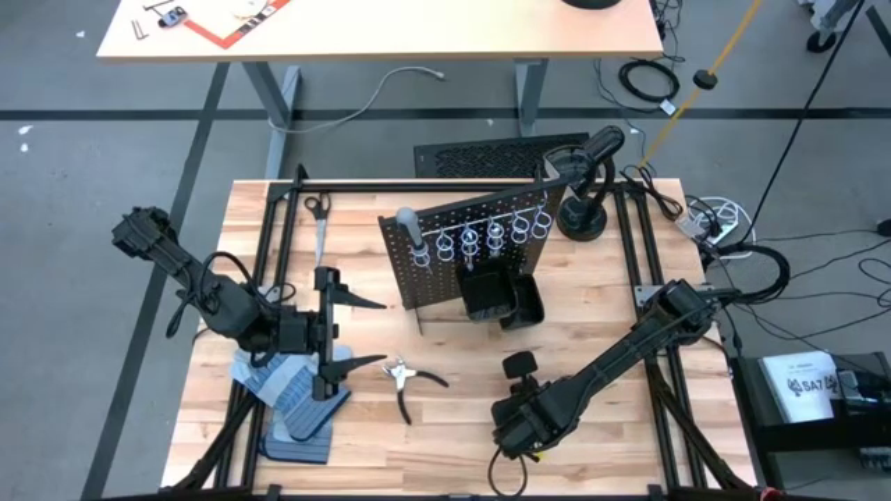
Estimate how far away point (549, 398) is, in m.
0.682
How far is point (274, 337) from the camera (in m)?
0.600
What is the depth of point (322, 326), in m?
0.604
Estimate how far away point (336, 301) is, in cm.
59.7
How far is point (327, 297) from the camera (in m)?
0.615
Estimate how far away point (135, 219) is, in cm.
73.2
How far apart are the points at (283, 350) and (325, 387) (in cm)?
8.2
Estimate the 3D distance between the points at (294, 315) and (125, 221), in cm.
40.3
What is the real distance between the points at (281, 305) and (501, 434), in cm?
41.8
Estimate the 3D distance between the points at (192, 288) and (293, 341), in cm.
21.8
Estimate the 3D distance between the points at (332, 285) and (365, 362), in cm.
11.3
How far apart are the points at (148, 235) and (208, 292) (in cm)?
20.3
